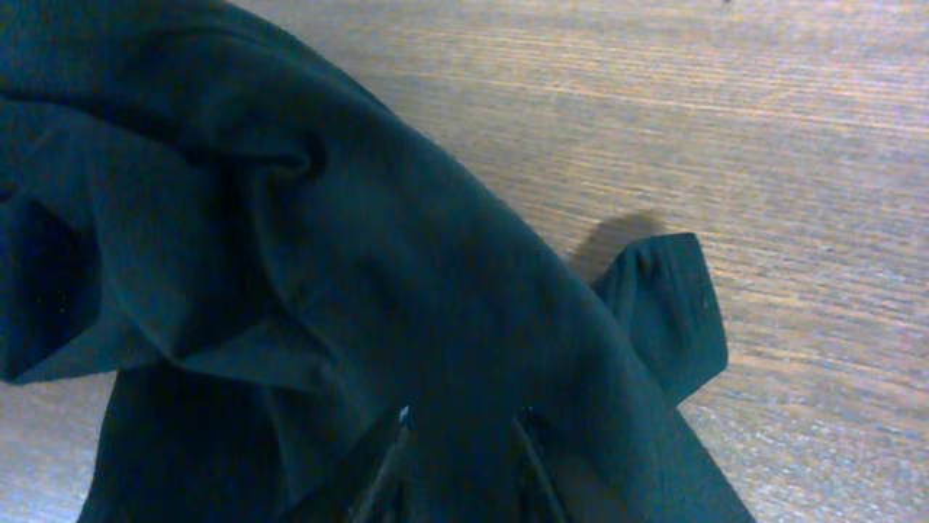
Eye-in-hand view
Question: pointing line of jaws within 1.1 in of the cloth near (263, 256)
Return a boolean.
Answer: False

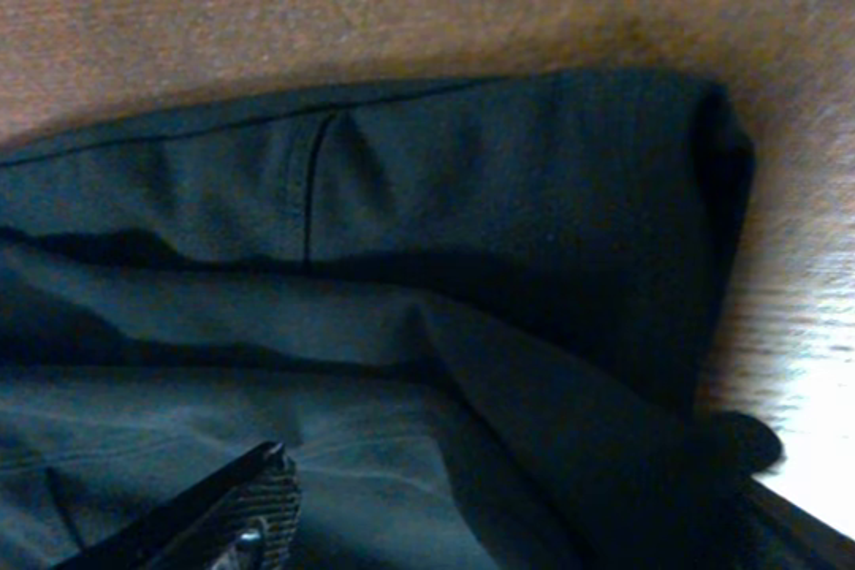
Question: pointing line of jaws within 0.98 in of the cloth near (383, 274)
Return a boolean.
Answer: False

